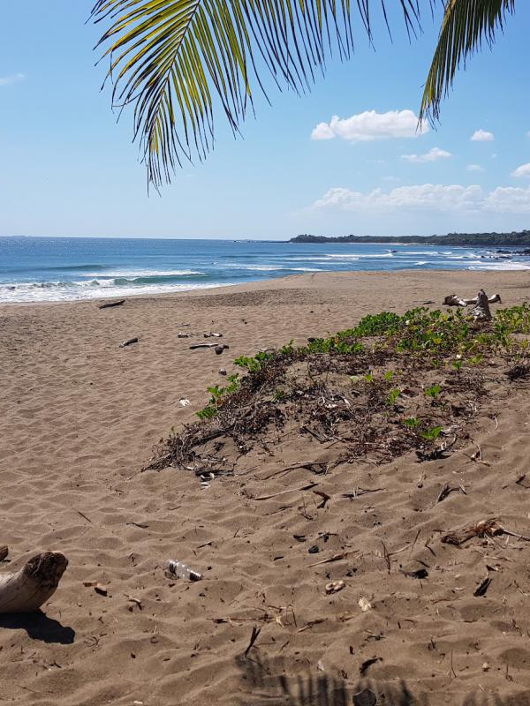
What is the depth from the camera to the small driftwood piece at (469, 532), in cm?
384.2
